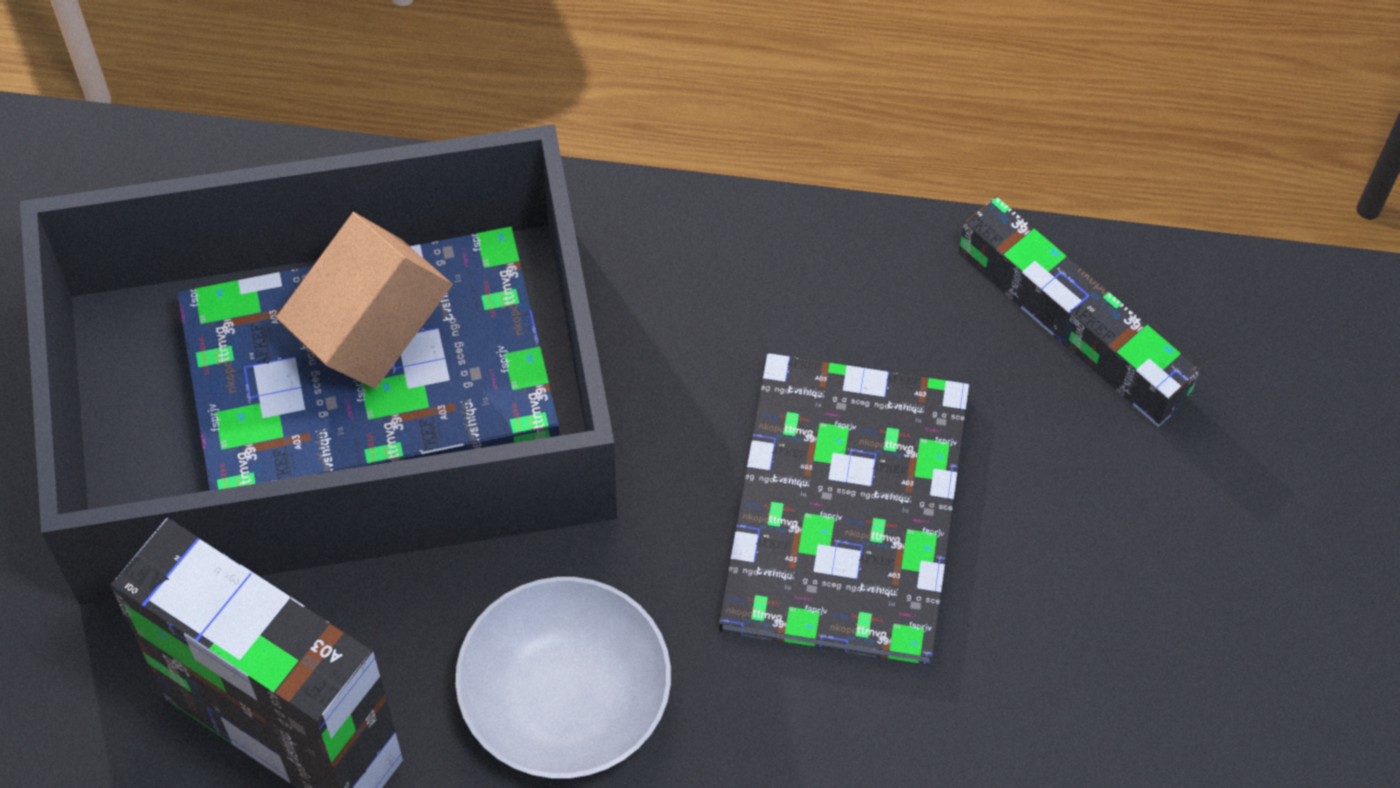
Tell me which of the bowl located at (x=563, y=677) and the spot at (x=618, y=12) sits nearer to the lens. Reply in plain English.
The bowl located at (x=563, y=677), it seems.

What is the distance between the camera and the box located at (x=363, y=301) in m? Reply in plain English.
1.71 m from the camera.

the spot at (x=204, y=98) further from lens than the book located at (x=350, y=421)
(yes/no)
Yes

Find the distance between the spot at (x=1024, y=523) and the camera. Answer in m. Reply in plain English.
I'd say 1.78 m.

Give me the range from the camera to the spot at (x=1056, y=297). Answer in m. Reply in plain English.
1.81 m, roughly.

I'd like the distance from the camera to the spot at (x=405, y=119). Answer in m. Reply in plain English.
Maybe 2.92 m.

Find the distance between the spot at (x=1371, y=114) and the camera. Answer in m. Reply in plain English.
Maybe 2.94 m.

